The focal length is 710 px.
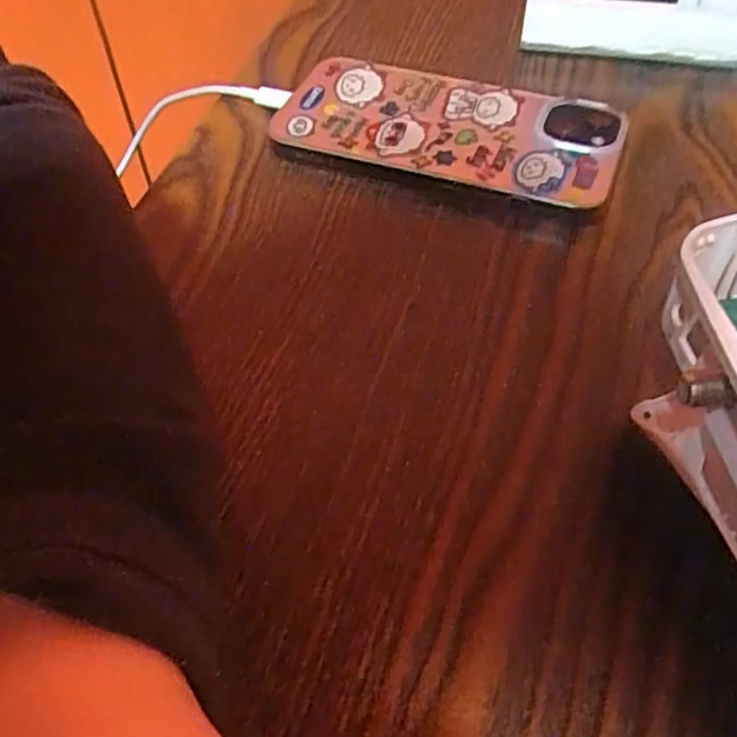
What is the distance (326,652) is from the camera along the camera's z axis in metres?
0.18

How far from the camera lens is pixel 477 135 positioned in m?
0.28

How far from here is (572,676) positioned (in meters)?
0.18

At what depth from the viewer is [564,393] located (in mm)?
229

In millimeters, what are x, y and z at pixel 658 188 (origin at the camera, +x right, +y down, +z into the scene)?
(113, -70, 277)

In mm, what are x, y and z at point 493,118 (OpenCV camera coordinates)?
(51, -102, 289)

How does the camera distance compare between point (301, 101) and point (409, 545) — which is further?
point (301, 101)

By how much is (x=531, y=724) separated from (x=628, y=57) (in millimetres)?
282

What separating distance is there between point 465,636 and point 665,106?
0.25 m

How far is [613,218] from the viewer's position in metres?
0.27

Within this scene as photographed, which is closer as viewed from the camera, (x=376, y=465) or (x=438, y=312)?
(x=376, y=465)

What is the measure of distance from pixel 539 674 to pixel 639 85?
0.26 m

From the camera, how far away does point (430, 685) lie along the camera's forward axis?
17.5cm

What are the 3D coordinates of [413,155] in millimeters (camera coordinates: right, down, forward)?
(18, -83, 277)

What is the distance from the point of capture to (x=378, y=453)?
0.21m

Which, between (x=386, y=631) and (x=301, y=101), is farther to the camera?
(x=301, y=101)

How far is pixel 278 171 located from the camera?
11.36 inches

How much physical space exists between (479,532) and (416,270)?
0.10 m

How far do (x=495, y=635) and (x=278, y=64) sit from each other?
307mm

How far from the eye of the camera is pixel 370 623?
0.18 m

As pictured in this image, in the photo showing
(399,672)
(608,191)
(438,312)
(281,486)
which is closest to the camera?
(399,672)

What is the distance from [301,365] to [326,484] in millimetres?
44

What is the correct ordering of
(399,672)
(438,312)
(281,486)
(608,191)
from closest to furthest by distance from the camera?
(399,672) → (281,486) → (438,312) → (608,191)
